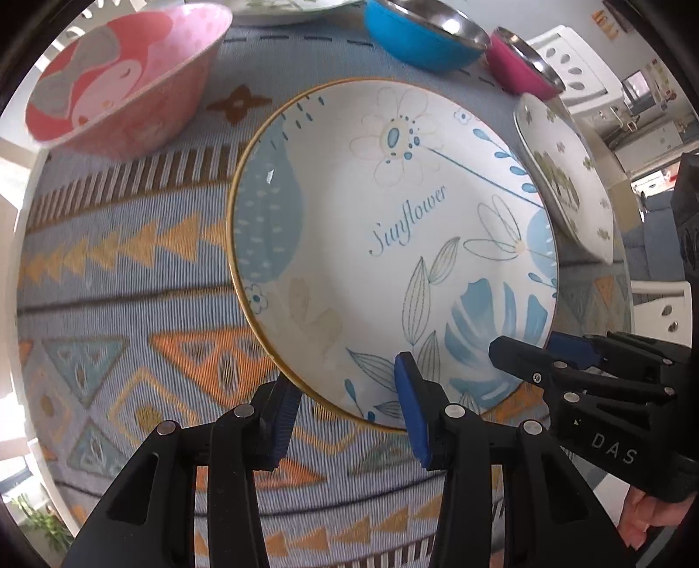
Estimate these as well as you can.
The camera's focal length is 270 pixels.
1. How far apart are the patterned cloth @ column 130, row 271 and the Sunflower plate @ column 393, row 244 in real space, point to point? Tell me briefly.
Close to 15.5 cm.
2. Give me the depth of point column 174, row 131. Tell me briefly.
Maybe 13.6 cm.
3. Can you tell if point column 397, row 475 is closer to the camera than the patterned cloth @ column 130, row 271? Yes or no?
no
